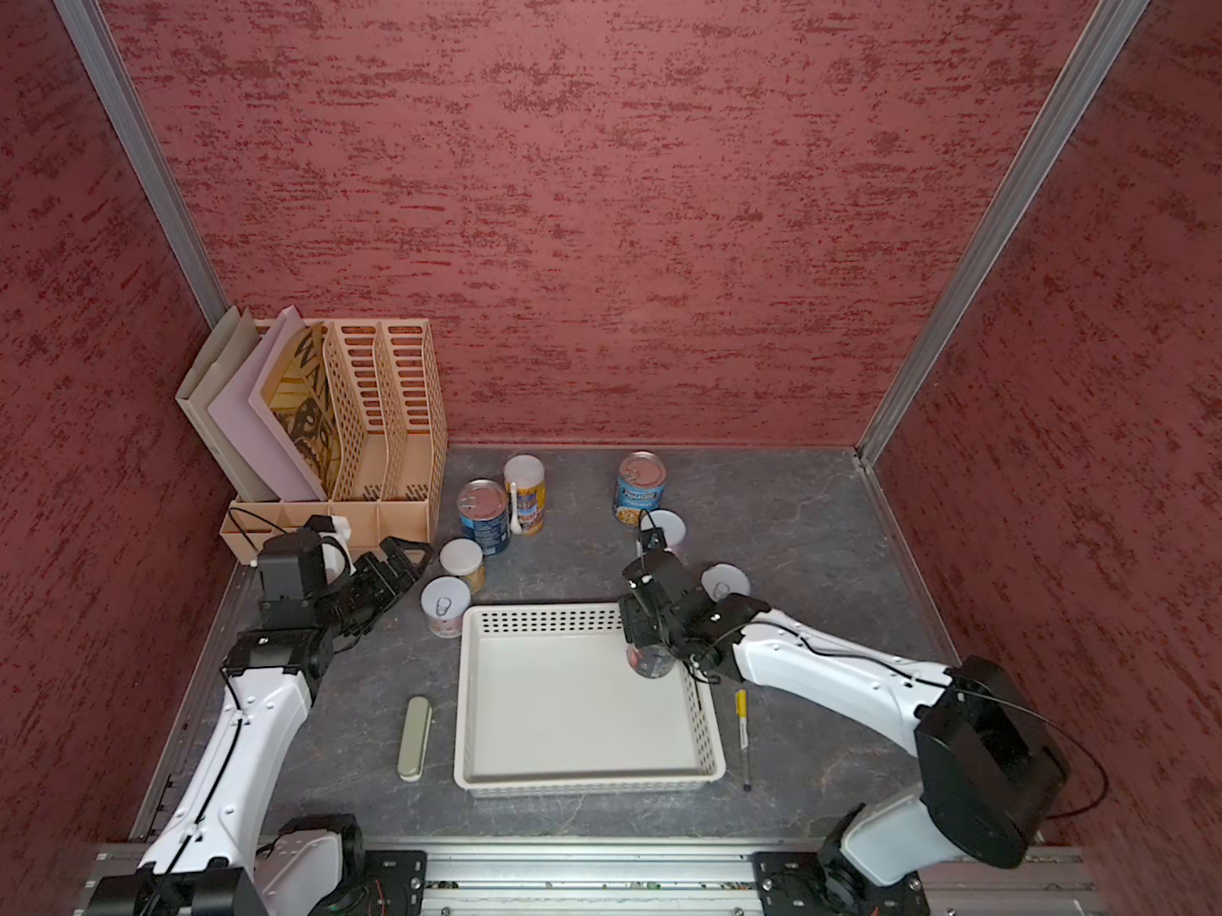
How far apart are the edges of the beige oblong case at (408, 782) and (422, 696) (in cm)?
11.1
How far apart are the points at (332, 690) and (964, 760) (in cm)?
78.4
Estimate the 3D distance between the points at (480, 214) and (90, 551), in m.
0.684
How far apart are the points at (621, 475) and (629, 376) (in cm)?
20.7
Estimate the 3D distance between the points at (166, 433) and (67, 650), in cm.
32.7
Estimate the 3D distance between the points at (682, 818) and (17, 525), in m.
0.848
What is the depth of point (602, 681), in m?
0.914
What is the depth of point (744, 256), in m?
0.952
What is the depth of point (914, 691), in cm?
47.9
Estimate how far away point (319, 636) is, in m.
0.603
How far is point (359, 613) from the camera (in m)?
0.703
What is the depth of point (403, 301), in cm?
101.5
